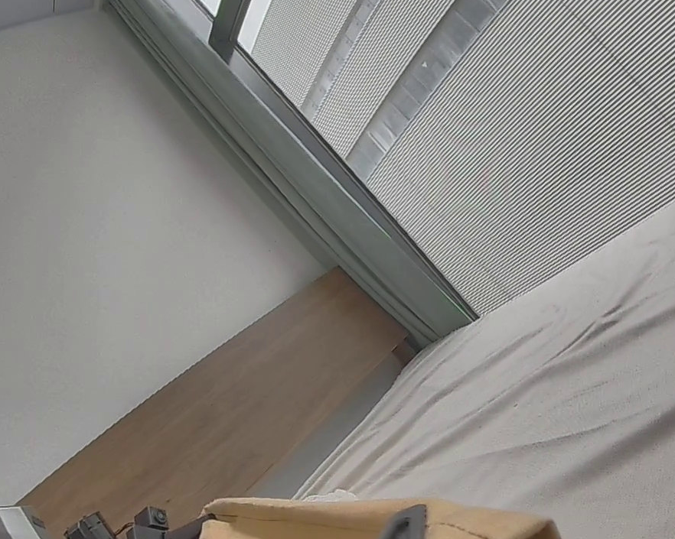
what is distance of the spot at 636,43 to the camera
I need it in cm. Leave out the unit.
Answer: 71.6
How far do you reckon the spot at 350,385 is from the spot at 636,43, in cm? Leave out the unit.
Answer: 131.6
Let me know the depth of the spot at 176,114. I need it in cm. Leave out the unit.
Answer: 175.7
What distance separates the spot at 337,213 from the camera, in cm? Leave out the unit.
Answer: 143.5
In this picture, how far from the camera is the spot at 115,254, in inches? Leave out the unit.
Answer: 52.8
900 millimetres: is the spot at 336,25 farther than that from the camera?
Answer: Yes.
